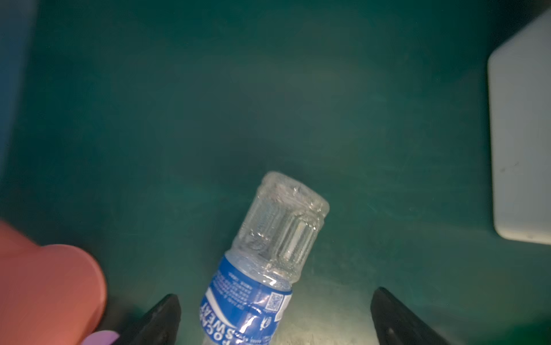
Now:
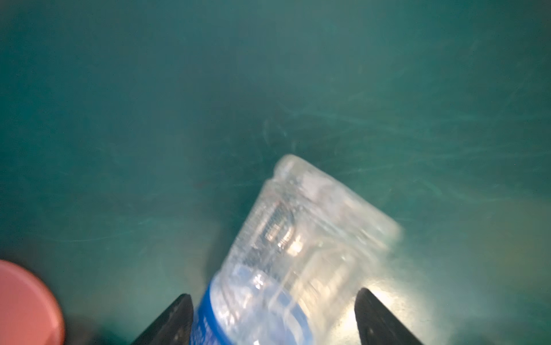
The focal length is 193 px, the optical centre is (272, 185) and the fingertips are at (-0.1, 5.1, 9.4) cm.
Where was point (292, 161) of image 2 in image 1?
[275, 175]
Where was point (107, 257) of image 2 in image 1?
[150, 247]
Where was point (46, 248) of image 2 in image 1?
[108, 239]
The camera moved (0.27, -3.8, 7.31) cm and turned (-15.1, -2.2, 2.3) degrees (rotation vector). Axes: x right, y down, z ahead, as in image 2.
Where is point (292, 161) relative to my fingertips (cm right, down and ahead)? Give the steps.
In image 1: (275, 175)
Lens distortion: small, but non-square pixels can throw off triangulation
Depth by eye ≈ 12.5 cm
Right of the camera = (x - centre x) * depth / focal length = (292 - 272) * 12.5 / 193 = 1.3 cm
Down from the camera = (y - centre y) * depth / focal length = (161 - 185) * 12.5 / 193 = -1.6 cm
Offset = (right, down, depth) - fingertips = (1.3, -1.6, 12.5) - (-0.1, 5.1, 9.4) = (1.4, -6.7, 3.1) cm
Is that point where the fingertips would close? no
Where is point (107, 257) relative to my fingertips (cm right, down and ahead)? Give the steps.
In image 1: (150, 247)
Lens distortion: small
With the camera's turn undone = (150, 247) rotated by (15.1, 2.2, -2.3) degrees = (167, 198)
Disparity in x = 167 - 107 = 60 px
Pixels from centre = 167 - 272 = -105 px
Depth = (focal length * move right - pixels from centre * move ahead) / disparity = (193 * 0.27 - (-105) * 7.31) / 60 = (52.11 - (-767.55)) / 60 = 819.66 / 60 = 13.7 cm
Right of the camera ≈ -11.7 cm
Down from the camera ≈ 4.7 cm
Offset = (right, down, depth) - fingertips = (-11.7, 4.7, 13.7) - (-0.1, 5.1, 9.4) = (-11.6, -0.4, 4.3) cm
Is that point where the fingertips would close? no
